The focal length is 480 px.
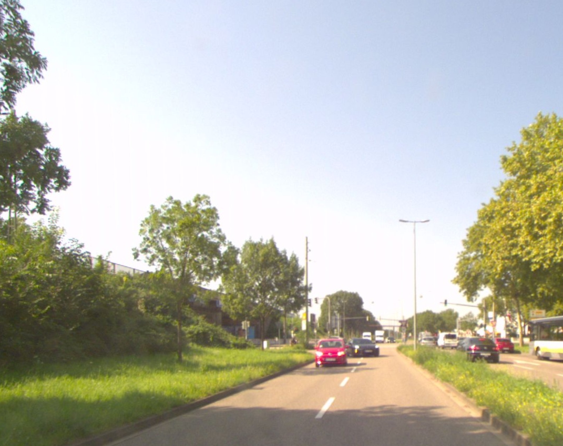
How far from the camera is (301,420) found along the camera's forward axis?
904 centimetres

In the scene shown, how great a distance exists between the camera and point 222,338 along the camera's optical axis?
110ft

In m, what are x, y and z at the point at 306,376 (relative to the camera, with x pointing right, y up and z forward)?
(1.04, -6.25, 19.06)

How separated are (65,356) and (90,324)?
11.8 ft

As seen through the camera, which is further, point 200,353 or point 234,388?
point 200,353

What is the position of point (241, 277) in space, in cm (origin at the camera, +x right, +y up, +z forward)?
(-265, -391, 3490)

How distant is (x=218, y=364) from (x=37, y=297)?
9117mm

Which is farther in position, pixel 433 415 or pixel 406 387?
pixel 406 387

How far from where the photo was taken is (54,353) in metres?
17.1

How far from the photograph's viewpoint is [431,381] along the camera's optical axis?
1523 centimetres

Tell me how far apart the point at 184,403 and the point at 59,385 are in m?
3.83

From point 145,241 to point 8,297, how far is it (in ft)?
22.1

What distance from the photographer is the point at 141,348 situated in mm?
22831

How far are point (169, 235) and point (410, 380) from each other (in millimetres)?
11274

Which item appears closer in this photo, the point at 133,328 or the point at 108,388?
the point at 108,388

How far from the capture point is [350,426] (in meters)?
8.17

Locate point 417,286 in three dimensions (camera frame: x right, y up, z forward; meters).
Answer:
(10.36, -4.60, 35.18)

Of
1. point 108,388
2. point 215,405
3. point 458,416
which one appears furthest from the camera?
point 108,388

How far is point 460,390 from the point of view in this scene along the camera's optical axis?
10.2 metres

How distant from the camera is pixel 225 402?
1241cm

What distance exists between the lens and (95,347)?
21.3m

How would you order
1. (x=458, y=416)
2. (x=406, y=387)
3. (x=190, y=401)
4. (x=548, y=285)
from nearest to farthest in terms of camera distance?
1. (x=458, y=416)
2. (x=190, y=401)
3. (x=406, y=387)
4. (x=548, y=285)

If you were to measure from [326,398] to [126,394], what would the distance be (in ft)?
15.9
